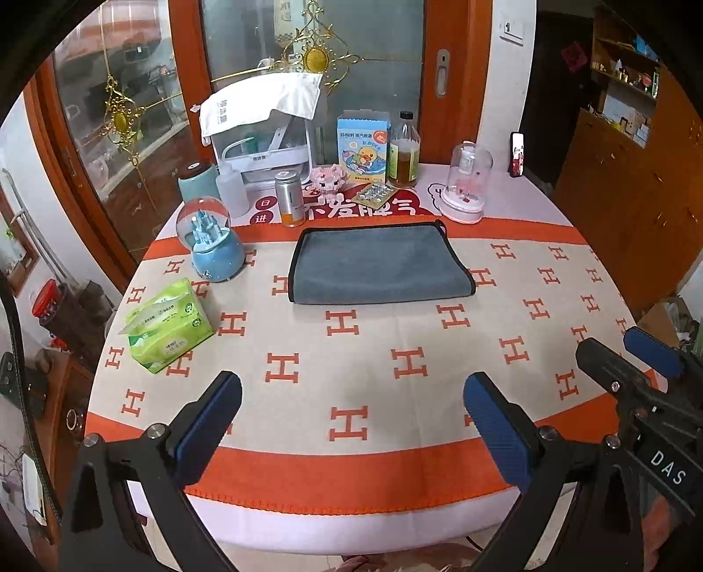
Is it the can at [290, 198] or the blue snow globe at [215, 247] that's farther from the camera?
the can

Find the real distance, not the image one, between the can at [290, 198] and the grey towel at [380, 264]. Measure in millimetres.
about 221 mm

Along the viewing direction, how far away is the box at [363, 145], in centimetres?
about 58.0 cm

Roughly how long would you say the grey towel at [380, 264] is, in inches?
about 11.7 in

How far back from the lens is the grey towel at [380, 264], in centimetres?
about 45.6 cm

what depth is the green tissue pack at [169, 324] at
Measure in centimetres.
about 33.0 cm

